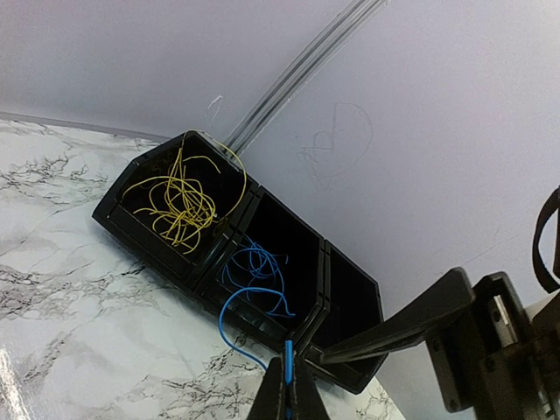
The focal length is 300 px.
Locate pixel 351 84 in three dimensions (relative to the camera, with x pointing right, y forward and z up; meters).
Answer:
(0.118, 0.487, 0.236)

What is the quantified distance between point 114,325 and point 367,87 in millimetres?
502

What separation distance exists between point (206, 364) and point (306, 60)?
51.5 centimetres

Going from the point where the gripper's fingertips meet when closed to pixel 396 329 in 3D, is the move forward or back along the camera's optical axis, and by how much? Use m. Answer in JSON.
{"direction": "forward", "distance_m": 0.029}

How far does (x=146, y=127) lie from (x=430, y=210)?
0.48m

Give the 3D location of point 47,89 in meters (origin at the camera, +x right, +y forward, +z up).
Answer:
(-0.309, 0.273, 0.164)

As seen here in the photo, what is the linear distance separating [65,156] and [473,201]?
0.56 metres

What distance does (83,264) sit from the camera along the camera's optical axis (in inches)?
8.81

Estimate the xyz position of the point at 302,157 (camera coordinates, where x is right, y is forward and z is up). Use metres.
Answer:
(0.031, 0.543, 0.108)

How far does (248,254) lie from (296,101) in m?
0.32

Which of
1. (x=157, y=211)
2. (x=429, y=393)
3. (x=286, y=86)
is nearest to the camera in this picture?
(x=157, y=211)

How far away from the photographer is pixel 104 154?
0.33 m

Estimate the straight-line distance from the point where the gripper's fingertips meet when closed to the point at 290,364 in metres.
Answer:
0.01

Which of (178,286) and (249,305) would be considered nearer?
(178,286)

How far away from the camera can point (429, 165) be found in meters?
0.42

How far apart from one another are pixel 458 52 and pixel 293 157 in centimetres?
35.9

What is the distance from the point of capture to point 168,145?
30.4cm

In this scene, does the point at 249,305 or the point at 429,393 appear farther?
the point at 429,393

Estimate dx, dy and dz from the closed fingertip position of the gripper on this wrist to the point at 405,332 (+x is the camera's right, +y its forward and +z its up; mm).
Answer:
(54, 29, -1)

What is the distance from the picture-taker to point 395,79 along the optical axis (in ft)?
1.46

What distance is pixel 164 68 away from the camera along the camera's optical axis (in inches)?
14.68

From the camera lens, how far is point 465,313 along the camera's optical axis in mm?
135

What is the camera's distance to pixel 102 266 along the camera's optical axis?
239 millimetres

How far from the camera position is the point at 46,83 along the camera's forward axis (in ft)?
0.87

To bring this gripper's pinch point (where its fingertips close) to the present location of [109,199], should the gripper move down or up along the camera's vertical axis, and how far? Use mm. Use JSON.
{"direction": "up", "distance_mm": 68}

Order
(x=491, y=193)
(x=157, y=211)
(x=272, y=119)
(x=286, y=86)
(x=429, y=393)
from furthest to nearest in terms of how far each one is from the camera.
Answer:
(x=272, y=119) > (x=286, y=86) > (x=429, y=393) > (x=491, y=193) > (x=157, y=211)

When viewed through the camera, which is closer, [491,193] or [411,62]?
[491,193]
